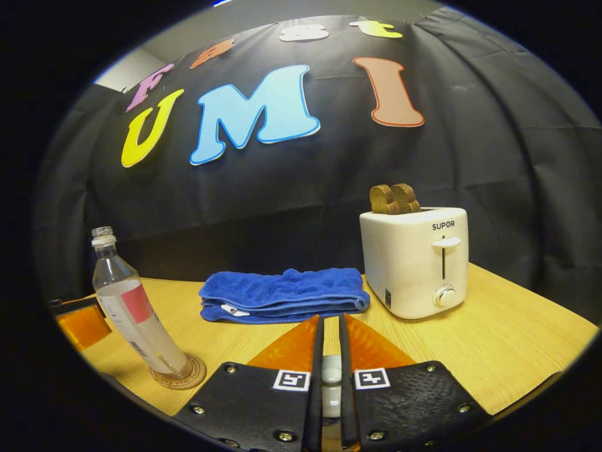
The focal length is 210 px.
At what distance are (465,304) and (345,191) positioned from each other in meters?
0.349

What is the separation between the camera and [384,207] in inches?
12.05

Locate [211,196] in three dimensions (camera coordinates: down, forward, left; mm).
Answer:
(-81, 451, 220)

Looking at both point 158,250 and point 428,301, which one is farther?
point 158,250

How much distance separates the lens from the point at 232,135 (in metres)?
0.426

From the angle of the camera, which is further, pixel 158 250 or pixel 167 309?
pixel 158 250

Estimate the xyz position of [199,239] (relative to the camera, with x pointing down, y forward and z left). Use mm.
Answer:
(37, 477, 266)

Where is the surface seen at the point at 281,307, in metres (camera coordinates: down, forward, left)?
(0.135, 0.274, 0.032)

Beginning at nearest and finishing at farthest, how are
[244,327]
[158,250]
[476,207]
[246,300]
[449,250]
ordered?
[449,250] < [244,327] < [246,300] < [476,207] < [158,250]

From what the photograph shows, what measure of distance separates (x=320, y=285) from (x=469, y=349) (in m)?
0.264

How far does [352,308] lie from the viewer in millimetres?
274

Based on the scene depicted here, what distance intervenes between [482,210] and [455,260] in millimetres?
324

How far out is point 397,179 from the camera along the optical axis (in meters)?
0.422

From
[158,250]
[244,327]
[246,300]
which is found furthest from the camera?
[158,250]

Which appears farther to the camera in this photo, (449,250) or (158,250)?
(158,250)

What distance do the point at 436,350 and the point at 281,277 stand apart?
0.311m

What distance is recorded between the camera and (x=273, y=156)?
0.424 meters

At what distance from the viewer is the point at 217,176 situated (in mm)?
443

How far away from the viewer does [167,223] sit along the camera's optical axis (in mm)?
489

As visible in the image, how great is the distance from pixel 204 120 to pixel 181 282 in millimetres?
524

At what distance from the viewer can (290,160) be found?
1.387 ft

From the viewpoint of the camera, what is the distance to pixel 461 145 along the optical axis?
368mm

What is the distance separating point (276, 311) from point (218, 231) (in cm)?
27.7
